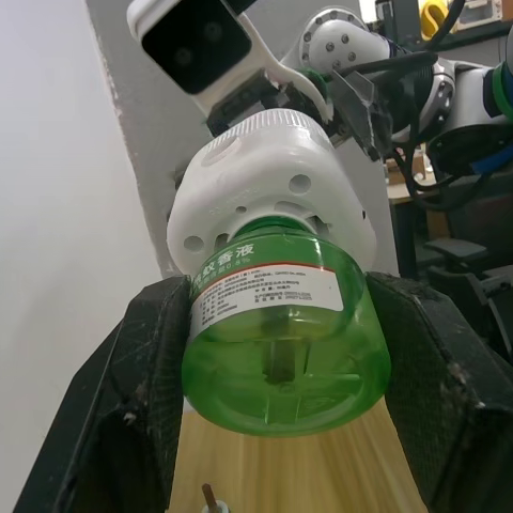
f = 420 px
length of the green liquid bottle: 0.052m
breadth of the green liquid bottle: 0.036m
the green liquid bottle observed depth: 0.078m
